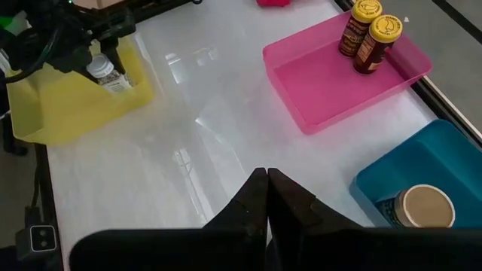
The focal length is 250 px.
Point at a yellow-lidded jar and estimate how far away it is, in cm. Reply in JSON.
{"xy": [354, 32], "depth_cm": 45.6}
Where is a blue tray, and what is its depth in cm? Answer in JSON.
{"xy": [435, 160], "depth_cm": 41.7}
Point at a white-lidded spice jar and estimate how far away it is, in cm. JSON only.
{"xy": [419, 208], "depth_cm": 29.6}
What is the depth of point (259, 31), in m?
0.568
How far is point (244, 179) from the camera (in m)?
0.442
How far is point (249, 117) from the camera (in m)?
0.488
